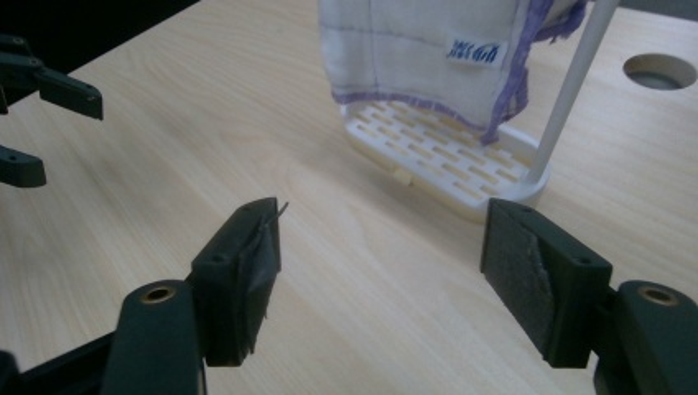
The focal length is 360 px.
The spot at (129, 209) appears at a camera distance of 12 inches.
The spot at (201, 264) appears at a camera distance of 3 inches.
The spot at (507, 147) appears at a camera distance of 10 inches.
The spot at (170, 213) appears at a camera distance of 11 inches.
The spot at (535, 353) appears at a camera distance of 7 inches.
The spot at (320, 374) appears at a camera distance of 8 inches.
